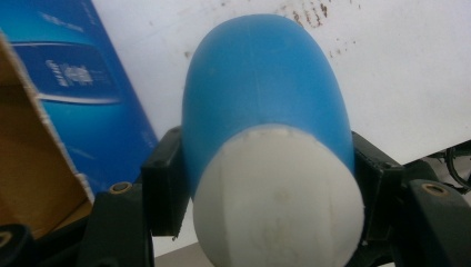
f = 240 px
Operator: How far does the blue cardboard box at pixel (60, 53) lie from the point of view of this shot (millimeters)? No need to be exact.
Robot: 203 millimeters
